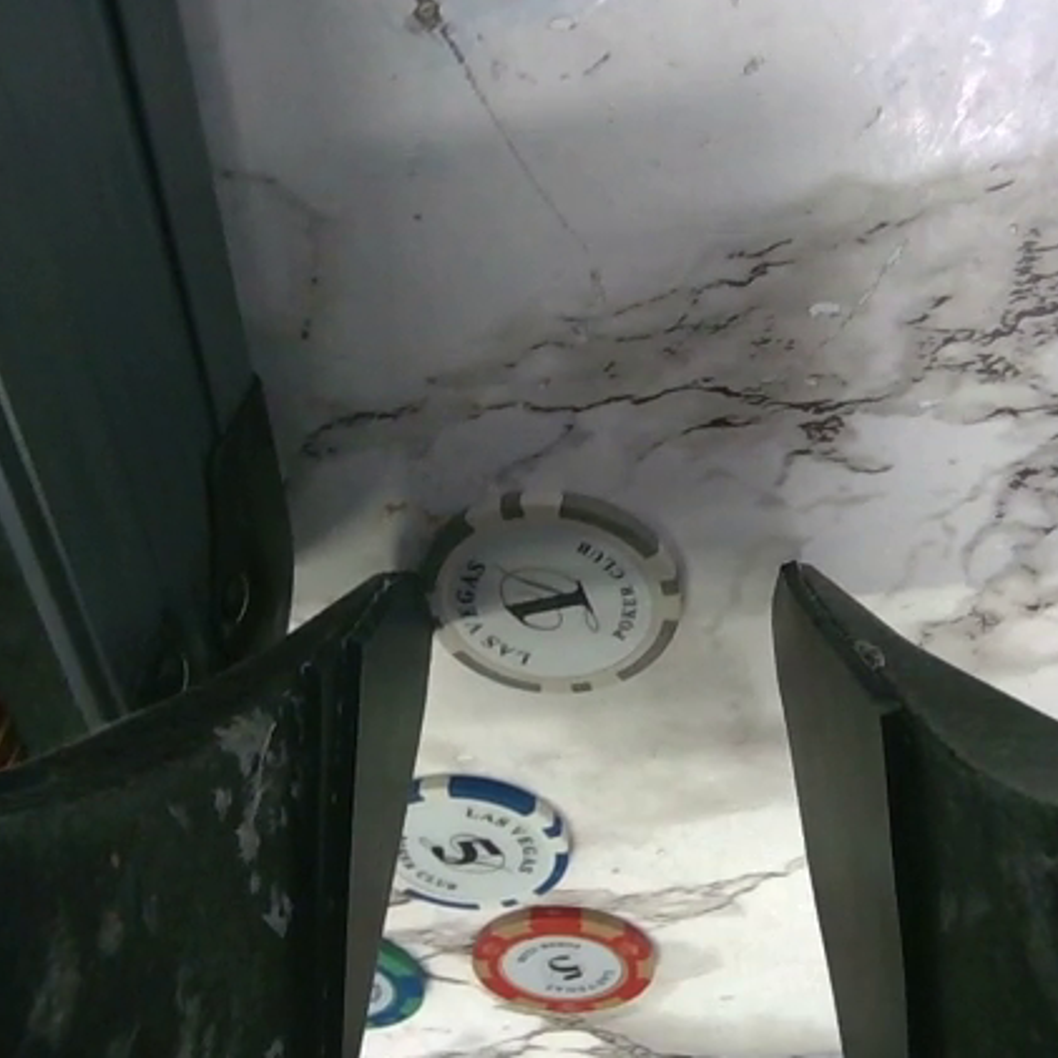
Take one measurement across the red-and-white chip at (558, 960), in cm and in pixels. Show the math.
True size ≈ 3.9 cm
Edge pixels: (473, 954), (653, 967)
Size in the image = √((653 − 473)² + (967 − 954)²) = 180 px
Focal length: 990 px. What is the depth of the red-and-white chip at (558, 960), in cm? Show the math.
Distance = focal length × true size / size in the image = 990 × 3.9 / 180 = 21.4 cm
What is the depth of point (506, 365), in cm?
13.1
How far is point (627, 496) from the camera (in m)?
0.14
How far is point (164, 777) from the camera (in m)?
0.07
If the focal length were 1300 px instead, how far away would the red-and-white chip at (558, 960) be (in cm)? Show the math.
Distance = focal length × true size / size in the image = 1300 × 3.9 / 180 = 28.2 cm
